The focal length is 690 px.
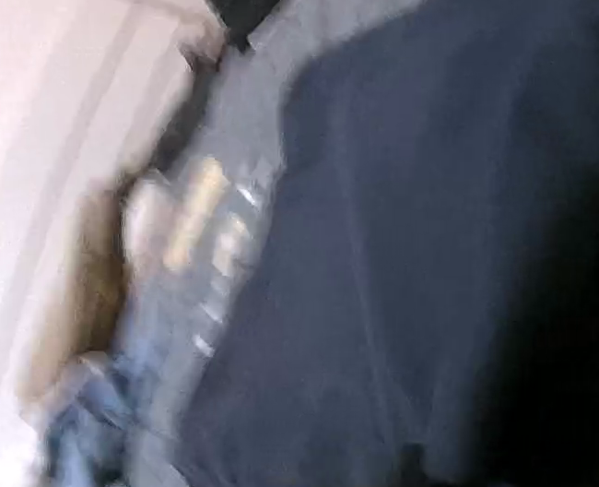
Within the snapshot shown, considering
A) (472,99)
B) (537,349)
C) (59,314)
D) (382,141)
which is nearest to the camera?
(537,349)

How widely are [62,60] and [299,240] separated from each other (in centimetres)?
180.5

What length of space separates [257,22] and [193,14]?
1.002 meters

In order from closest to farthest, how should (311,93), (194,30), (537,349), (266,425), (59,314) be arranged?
(537,349) → (266,425) → (311,93) → (59,314) → (194,30)

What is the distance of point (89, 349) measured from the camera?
4.926 ft

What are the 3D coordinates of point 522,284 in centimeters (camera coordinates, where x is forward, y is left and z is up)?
(15.5, -5.2, -0.9)

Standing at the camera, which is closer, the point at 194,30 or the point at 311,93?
the point at 311,93

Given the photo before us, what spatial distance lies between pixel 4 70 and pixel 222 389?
1.819m

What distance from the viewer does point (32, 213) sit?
6.005ft

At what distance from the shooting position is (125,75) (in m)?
1.962

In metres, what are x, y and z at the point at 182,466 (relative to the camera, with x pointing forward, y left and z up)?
(0.414, 0.078, -0.135)

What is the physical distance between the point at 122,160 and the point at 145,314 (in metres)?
0.849

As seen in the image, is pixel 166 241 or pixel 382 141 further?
pixel 166 241

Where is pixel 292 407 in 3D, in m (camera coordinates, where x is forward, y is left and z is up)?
(0.306, 0.004, -0.073)

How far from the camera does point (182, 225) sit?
111.4 cm

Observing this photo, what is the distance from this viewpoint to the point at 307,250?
354 millimetres

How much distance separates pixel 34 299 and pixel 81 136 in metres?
0.465

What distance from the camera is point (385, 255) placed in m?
0.213

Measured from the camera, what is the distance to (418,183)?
21.6 cm

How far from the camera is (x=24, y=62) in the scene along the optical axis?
1904 millimetres

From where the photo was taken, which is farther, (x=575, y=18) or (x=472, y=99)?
(x=472, y=99)

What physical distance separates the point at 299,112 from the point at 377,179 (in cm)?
18.6

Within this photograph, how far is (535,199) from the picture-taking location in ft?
0.529
